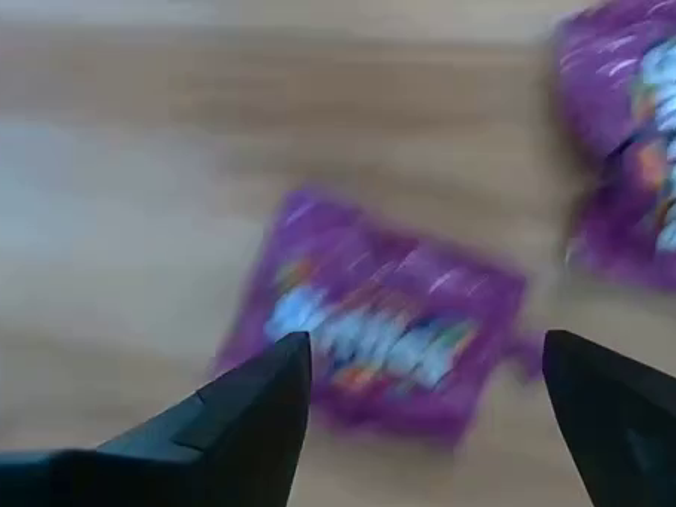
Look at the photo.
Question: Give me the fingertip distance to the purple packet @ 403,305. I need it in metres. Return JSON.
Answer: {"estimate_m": 0.037}

